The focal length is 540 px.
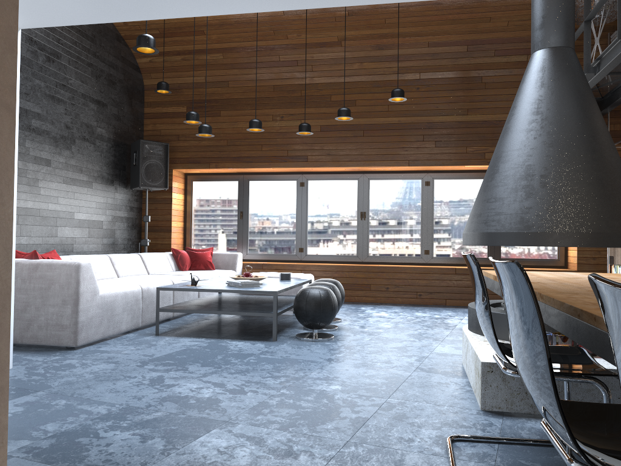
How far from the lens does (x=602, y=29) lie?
6.25 metres

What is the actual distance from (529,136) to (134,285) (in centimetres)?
360

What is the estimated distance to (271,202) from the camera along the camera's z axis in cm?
852

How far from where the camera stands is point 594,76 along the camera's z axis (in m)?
5.45

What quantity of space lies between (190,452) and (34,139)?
5.05 metres

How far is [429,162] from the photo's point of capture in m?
7.60

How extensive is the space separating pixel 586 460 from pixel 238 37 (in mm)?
7496

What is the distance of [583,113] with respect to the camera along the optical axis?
3463mm

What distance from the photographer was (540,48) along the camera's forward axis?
371 cm

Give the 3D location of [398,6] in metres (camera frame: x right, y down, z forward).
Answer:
(1.12, -2.87, 6.85)

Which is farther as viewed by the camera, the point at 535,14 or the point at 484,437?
the point at 535,14

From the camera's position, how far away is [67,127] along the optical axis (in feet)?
21.7

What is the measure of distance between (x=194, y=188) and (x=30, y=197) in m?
3.08

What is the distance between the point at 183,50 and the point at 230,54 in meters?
0.71

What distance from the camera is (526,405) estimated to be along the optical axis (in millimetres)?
2742

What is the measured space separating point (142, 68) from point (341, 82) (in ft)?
10.2

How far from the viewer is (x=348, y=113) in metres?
6.12

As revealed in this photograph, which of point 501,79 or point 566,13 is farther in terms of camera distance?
point 501,79

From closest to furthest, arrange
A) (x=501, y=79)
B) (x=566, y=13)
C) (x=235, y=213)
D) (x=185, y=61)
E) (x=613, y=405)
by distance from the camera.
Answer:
(x=613, y=405), (x=566, y=13), (x=501, y=79), (x=185, y=61), (x=235, y=213)

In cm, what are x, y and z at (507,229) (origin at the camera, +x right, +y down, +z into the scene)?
(124, -2, 338)

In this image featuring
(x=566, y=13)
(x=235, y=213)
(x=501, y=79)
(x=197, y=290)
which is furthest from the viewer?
(x=235, y=213)

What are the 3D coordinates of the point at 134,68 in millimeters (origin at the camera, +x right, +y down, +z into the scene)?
(-2667, -2484, 8169)

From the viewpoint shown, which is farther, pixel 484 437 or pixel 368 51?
pixel 368 51
